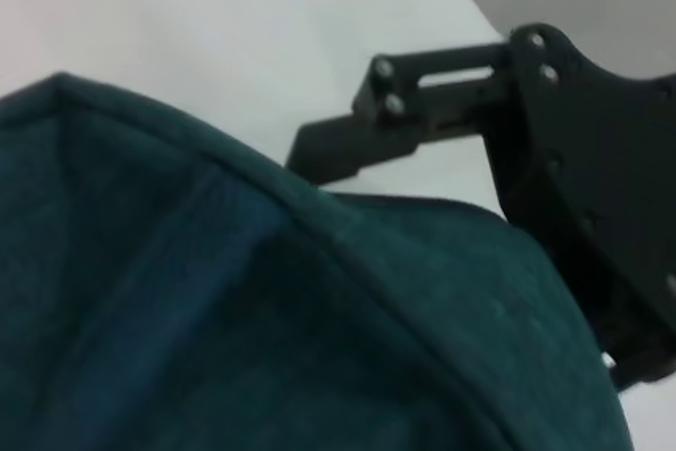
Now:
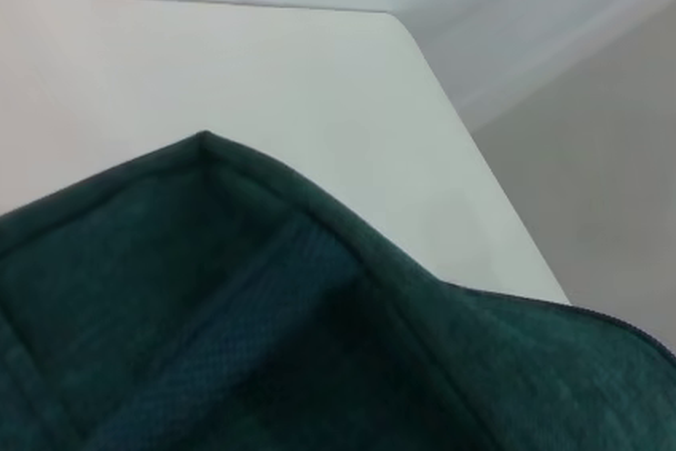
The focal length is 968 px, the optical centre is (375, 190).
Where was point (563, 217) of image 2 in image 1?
[575, 32]
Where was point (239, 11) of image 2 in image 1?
out of view
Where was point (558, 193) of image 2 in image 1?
[568, 7]
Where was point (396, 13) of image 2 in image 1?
out of view
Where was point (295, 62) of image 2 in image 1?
out of view
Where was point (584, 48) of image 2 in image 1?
out of view
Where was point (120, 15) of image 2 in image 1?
out of view
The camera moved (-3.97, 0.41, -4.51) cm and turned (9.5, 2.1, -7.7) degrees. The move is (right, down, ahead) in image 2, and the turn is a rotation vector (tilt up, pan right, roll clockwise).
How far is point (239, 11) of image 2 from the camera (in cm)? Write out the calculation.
Same point in image 1: out of view, so can't triangulate
Depth ≈ 63.7 cm
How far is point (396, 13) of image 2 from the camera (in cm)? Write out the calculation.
Same point in image 1: out of view, so can't triangulate
Depth ≈ 83.2 cm
